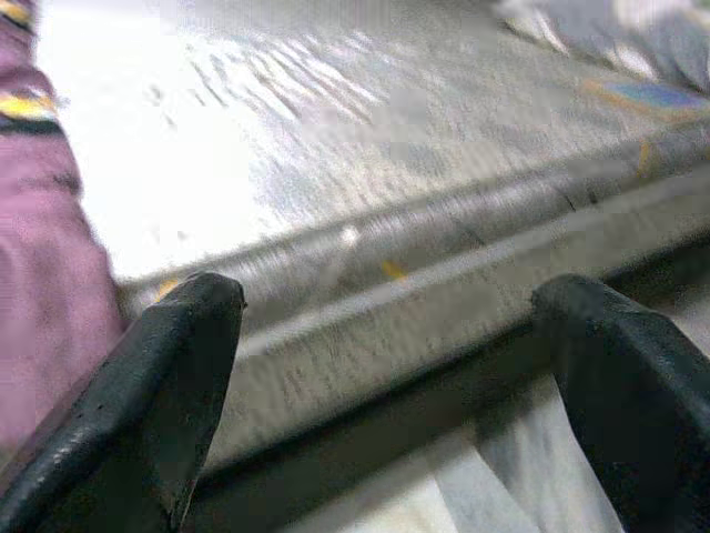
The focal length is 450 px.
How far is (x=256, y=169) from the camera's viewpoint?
0.46 metres

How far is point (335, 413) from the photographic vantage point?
1.559 ft

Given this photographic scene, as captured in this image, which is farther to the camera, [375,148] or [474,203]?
[375,148]

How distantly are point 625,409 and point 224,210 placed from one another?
371 millimetres

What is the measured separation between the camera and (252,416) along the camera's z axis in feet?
1.31

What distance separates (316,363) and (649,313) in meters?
0.35

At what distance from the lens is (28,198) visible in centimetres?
35.9

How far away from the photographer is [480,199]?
0.45 metres

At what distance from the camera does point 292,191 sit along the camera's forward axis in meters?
0.43

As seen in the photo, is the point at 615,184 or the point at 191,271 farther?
the point at 615,184

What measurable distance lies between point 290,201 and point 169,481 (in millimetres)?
362

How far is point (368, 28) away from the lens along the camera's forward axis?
1026mm

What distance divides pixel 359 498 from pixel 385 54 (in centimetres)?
74.6

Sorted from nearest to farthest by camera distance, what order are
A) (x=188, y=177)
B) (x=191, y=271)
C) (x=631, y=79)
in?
(x=191, y=271) → (x=188, y=177) → (x=631, y=79)

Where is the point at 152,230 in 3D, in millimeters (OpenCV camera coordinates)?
(-166, -25, 370)

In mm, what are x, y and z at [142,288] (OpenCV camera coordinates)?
(-148, 19, 316)

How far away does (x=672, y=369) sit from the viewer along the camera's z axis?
0.205 ft

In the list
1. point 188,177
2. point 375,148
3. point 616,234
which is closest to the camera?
point 188,177

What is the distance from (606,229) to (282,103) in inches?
17.90

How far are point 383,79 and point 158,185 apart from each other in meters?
0.43

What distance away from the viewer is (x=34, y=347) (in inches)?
10.02

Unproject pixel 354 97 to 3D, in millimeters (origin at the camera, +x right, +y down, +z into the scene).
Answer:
(0, -233, 643)
